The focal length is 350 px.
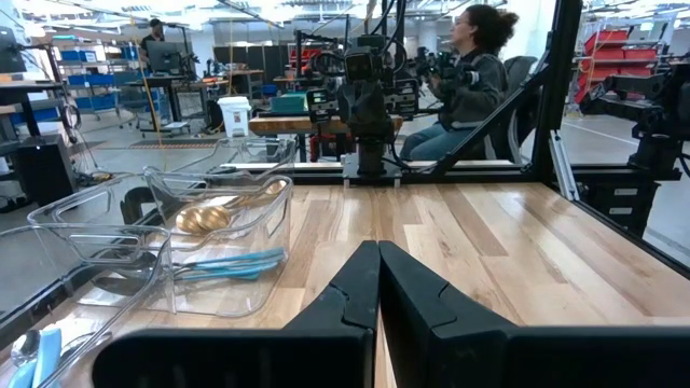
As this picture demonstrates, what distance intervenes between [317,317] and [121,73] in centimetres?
572.6

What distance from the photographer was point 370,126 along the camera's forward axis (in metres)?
0.711

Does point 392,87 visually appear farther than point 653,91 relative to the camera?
No

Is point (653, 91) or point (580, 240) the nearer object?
point (580, 240)

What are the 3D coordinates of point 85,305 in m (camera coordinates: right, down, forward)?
(-0.295, 0.123, 0.389)

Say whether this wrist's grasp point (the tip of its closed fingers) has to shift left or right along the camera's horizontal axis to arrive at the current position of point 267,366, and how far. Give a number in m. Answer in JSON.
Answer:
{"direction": "left", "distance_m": 0.018}

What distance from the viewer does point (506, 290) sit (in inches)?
15.94

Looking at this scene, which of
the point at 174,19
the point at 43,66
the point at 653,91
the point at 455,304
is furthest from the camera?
the point at 174,19

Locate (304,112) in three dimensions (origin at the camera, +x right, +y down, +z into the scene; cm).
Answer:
(-23.0, -45.2, 187.8)

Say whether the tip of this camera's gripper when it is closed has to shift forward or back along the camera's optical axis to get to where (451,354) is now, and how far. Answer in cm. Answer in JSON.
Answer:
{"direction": "back", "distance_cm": 5.8}

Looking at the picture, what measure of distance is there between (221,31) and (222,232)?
490.3 cm

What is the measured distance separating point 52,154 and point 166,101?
2222mm

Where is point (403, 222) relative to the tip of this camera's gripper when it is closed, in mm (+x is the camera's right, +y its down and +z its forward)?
(84, 24, 475)

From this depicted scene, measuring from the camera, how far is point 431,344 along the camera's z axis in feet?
0.194

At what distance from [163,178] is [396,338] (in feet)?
1.829

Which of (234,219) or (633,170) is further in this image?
(633,170)

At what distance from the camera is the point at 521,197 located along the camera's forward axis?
0.679 m

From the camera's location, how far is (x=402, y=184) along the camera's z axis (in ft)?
2.495

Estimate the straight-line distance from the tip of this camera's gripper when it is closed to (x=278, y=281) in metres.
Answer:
0.346

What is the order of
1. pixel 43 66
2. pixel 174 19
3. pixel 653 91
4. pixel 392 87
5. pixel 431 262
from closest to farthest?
pixel 431 262
pixel 392 87
pixel 653 91
pixel 43 66
pixel 174 19

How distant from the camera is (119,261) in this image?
39.0 centimetres

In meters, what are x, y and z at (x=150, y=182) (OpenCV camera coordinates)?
(-0.305, -0.022, 0.537)

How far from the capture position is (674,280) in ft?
1.357

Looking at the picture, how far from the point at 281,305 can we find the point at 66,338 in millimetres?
210

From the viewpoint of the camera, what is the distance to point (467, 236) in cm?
53.4

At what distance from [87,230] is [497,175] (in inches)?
28.53

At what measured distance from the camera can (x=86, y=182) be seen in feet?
11.155
